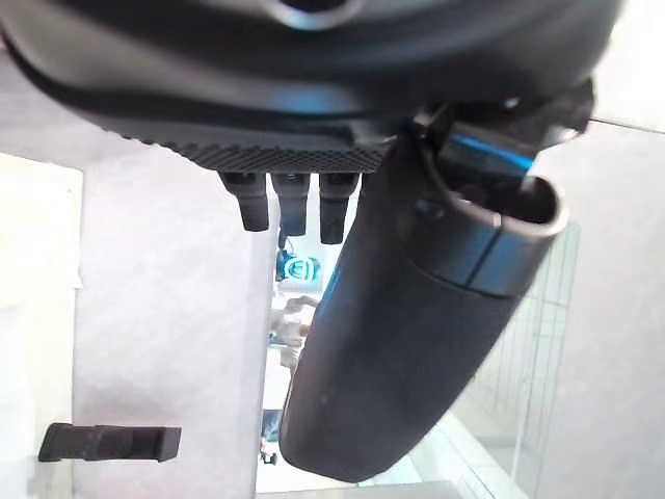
### For my depth test, please say which of the point at x=607, y=163 and the point at x=357, y=338 is the farther object.
A: the point at x=357, y=338 B: the point at x=607, y=163
B

### What is the distance between the camera and the point at x=197, y=143?
A: 2 centimetres B: 3 centimetres C: 7 centimetres
C

### Would you say the point at x=241, y=155 or the point at x=597, y=279 is farther from the camera?
A: the point at x=597, y=279 B: the point at x=241, y=155
A

### Estimate how far from the lens the point at x=388, y=103 is.
A: 3 centimetres B: 5 centimetres
B

### Tell me the distance from the camera to the point at x=539, y=333.
A: 68 centimetres B: 265 centimetres C: 134 centimetres
A

### what's the real distance the point at x=539, y=333 to the point at x=357, y=338
A: 76 centimetres B: 124 centimetres
A

